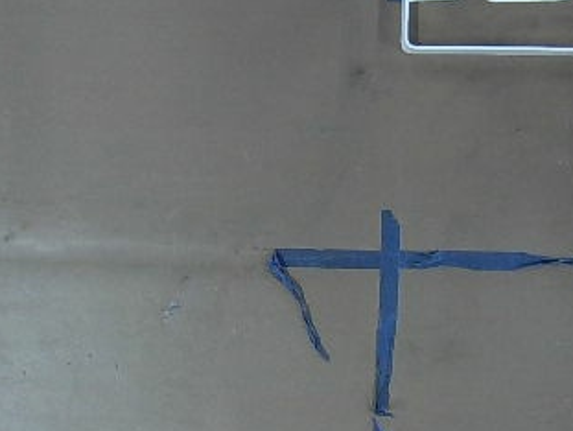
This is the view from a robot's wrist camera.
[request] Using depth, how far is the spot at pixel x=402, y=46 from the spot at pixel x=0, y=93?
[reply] about 21.5 cm
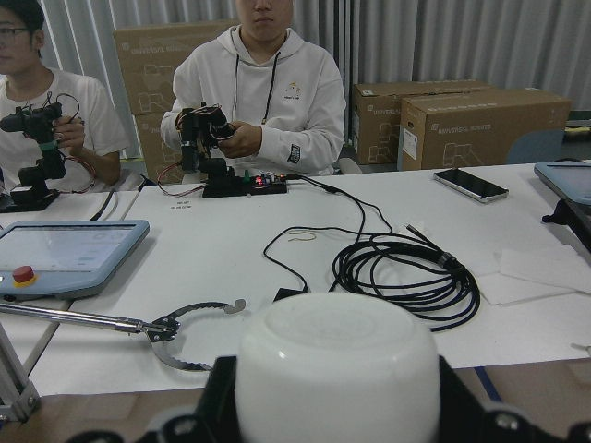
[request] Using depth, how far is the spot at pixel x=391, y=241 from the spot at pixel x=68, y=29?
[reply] about 295.9 cm
